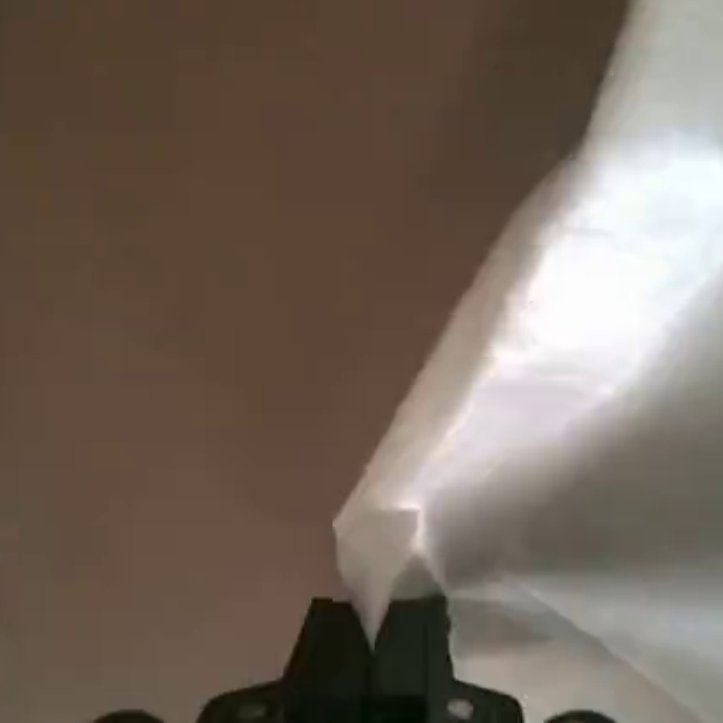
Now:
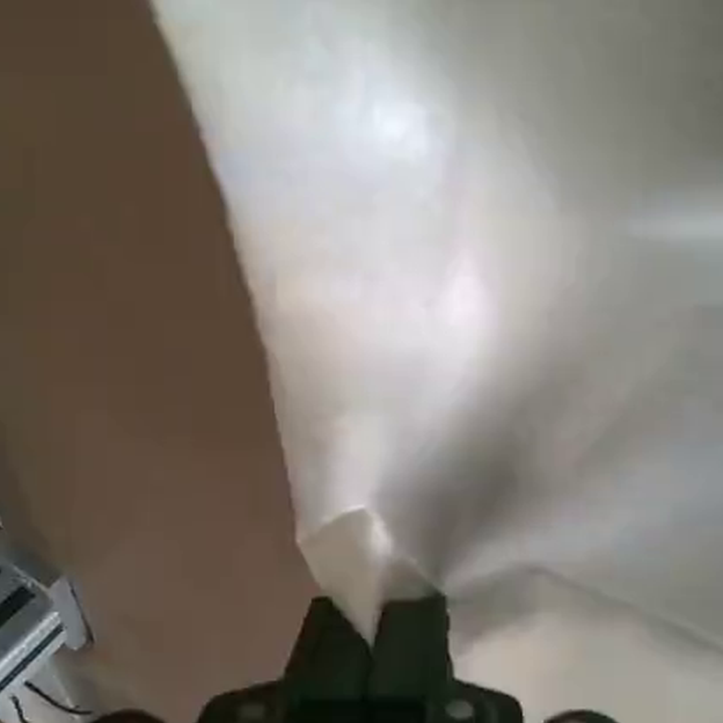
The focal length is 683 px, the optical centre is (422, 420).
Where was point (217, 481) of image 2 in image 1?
[116, 542]
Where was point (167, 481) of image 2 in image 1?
[75, 526]
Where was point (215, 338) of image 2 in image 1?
[149, 463]
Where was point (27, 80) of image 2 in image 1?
[75, 274]
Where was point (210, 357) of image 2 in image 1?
[141, 471]
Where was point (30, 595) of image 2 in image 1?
out of view
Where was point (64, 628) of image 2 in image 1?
out of view
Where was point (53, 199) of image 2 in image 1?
[63, 336]
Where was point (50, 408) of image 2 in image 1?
out of view
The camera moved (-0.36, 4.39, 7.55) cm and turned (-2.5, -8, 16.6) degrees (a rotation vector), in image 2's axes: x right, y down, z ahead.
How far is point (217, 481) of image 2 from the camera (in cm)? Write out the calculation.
In image 1: (116, 542)
Lens distortion: small
With the camera's turn undone = (116, 542) rotated by (2.5, 8, -16.6) degrees = (265, 571)
Parallax in y = 571 − 481 = 90 px
Pixels from centre = 571 − 420 = 151 px
Depth = (focal length × move down − pixels from centre × move ahead) / parallax = (683 × 4.39 − 151 × 7.55) / 90 = (2998.37 − 1140.05) / 90 = 1858.32 / 90 = 20.6 cm
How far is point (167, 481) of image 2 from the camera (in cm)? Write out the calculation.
In image 1: (75, 526)
Lens distortion: small
With the camera's turn undone = (75, 526) rotated by (2.5, 8, -16.6) degrees = (226, 567)
Parallax in y = 567 − 481 = 86 px
Pixels from centre = 567 − 420 = 147 px
Depth = (focal length × move down − pixels from centre × move ahead) / parallax = (683 × 4.39 − 147 × 7.55) / 86 = (2998.37 − 1109.85) / 86 = 1888.52 / 86 = 22.0 cm
